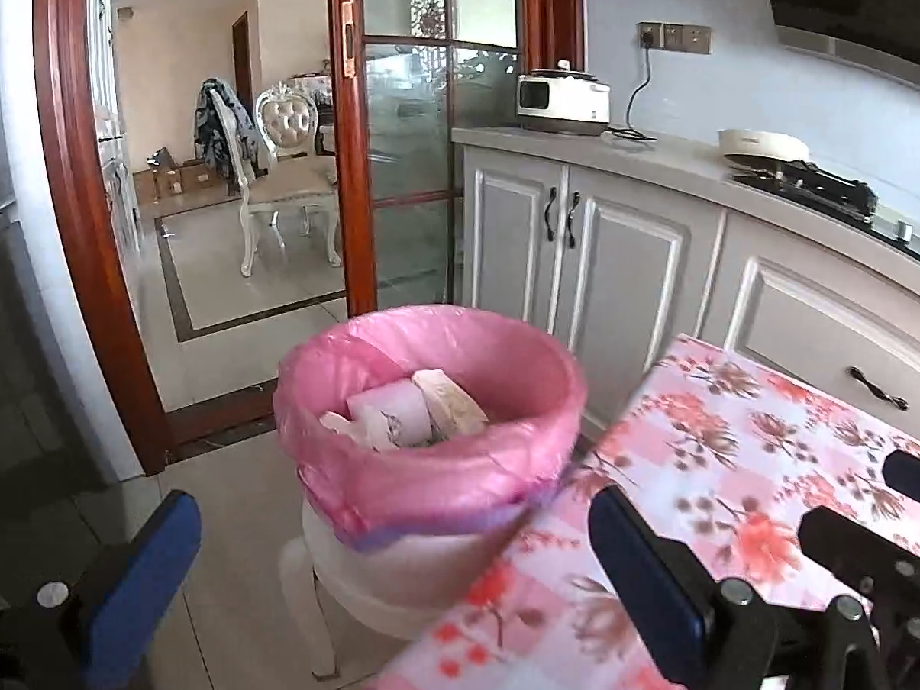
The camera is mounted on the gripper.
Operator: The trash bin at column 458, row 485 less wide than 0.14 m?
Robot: No.
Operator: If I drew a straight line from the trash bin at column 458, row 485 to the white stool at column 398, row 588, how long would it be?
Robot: 0.156 m.
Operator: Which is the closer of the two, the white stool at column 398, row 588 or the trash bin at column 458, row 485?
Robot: The trash bin.
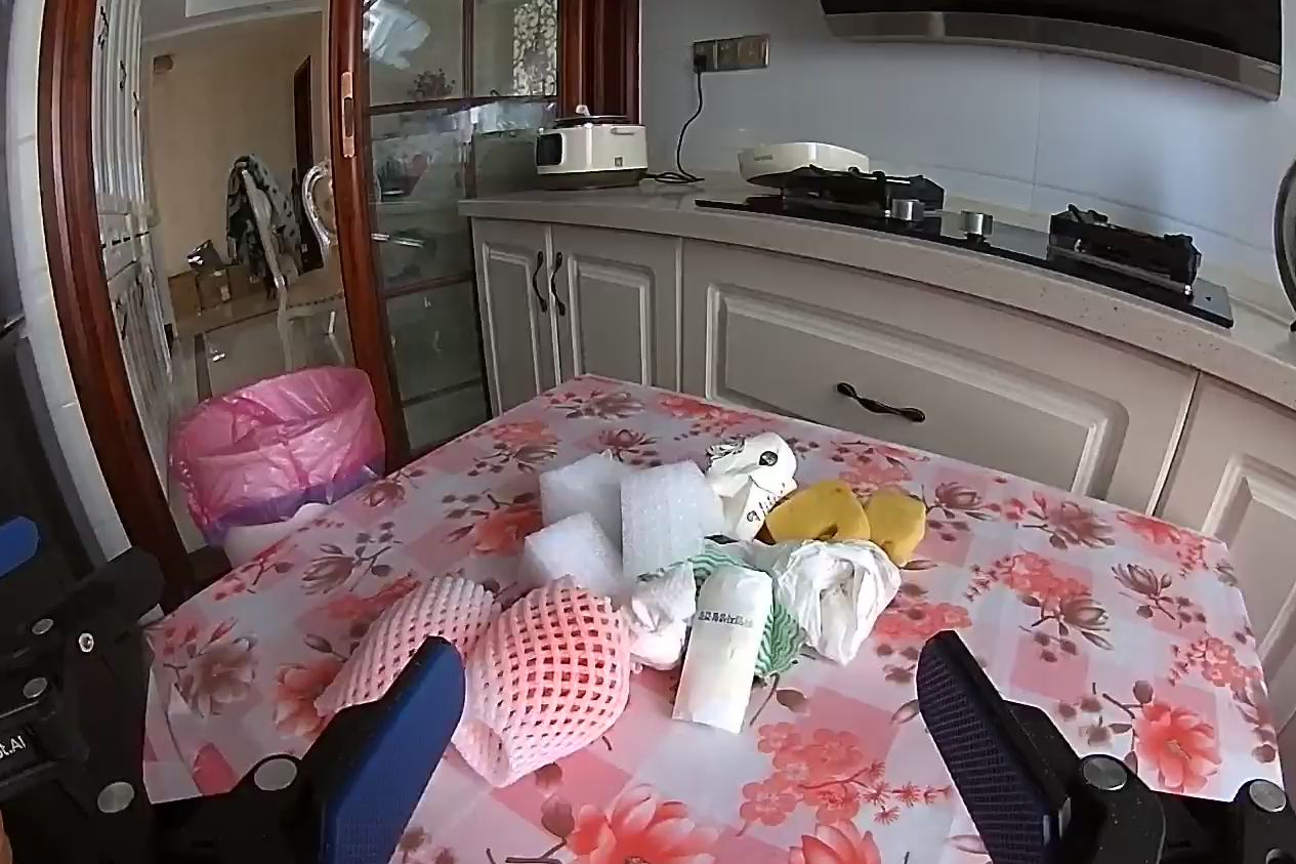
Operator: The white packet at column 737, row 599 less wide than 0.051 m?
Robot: Yes.
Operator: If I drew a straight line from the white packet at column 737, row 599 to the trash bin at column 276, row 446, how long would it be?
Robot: 0.436 m.
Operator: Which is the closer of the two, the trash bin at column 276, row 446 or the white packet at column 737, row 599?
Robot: The white packet.
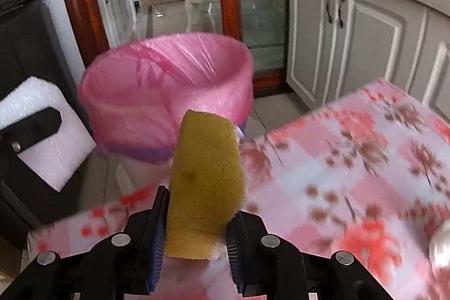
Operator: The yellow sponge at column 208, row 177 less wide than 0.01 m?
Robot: No.
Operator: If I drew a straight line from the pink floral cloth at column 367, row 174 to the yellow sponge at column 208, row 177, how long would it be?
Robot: 0.230 m.
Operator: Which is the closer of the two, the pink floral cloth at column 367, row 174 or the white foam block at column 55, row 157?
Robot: The white foam block.
